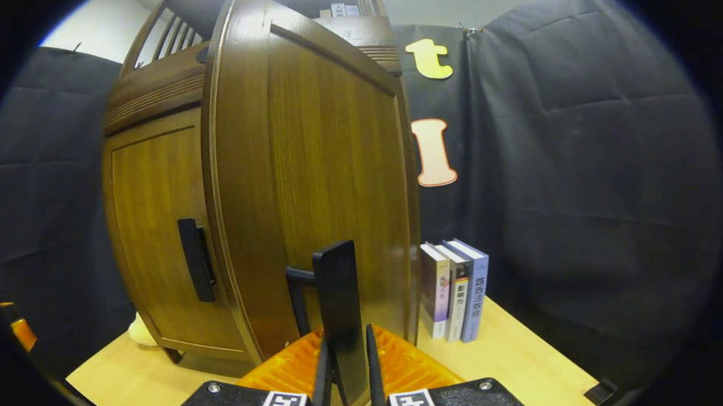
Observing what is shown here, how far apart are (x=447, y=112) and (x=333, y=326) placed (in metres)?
1.209

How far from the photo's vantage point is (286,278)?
5.55 inches

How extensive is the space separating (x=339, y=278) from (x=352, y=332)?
3.9cm

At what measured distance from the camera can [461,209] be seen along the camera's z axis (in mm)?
1086

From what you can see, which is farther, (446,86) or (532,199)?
(446,86)

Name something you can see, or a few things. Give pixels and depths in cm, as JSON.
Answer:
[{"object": "table", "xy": [529, 357], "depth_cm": 34.8}]

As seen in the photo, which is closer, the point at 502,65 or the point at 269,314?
the point at 269,314

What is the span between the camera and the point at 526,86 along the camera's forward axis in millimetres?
710

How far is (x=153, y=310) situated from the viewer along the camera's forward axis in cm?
27.6

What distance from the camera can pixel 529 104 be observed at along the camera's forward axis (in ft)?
2.347

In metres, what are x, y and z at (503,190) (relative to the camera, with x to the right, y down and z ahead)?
(0.570, -0.063, 0.897)

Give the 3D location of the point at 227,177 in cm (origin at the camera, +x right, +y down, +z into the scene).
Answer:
(-6.7, -1.5, 11.4)

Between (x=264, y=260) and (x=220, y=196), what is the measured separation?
1.89 inches

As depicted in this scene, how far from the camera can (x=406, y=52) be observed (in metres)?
1.134

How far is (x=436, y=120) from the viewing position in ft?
3.592

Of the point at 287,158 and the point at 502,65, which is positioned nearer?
the point at 287,158

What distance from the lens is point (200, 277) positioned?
0.886 feet

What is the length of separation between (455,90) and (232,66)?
1252mm
